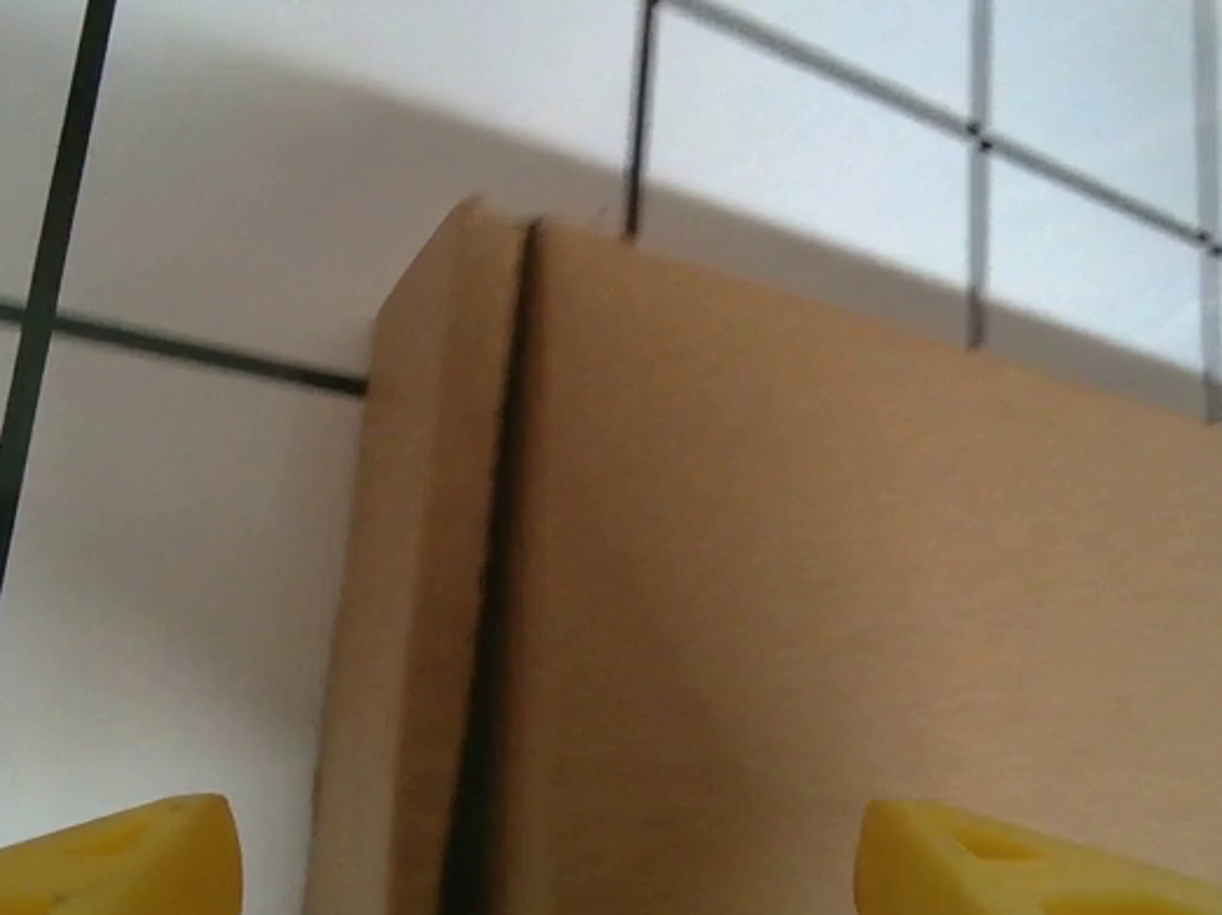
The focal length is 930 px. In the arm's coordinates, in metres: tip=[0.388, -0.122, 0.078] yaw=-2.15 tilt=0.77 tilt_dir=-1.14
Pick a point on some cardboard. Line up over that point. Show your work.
Cardboard: pixel (462, 312)
Spot straight below the gripper: (498, 825)
Error right in the image ≈ -0.004 m
Error up in the image ≈ 0.061 m
Image right, in the arm's axes = (cos(yaw), sin(yaw)) = (cos(-2.15), sin(-2.15)) = (-0.547, -0.837)
Image up, in the arm's axes = (-sin(yaw), cos(yaw)) = (0.837, -0.547)
Move = error right × image right + error up × image up = -0.004 × (-0.547, -0.837) + 0.061 × (0.837, -0.547) = (0.053, -0.030) m
Goal = tip + move = (0.388, -0.122) + (0.053, -0.030) = (0.441, -0.152) m
Distance to move = √(0.053² + (-0.030)²) = 0.061 m
Lined up already (within 0.02 m)? 0.061 ≥ 0.02, so no
